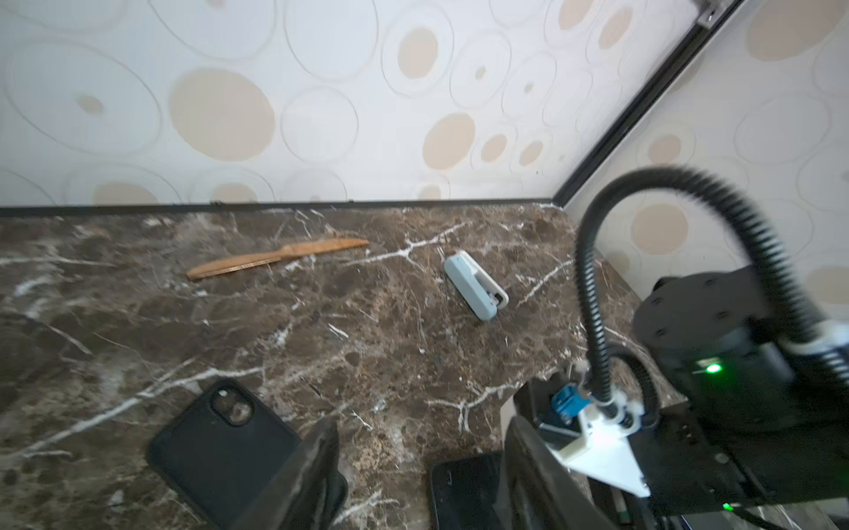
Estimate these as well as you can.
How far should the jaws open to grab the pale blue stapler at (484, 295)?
5.0 centimetres
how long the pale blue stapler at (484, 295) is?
10.0 centimetres
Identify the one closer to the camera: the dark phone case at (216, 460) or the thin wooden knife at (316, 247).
The dark phone case
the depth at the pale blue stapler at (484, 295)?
42.5 centimetres
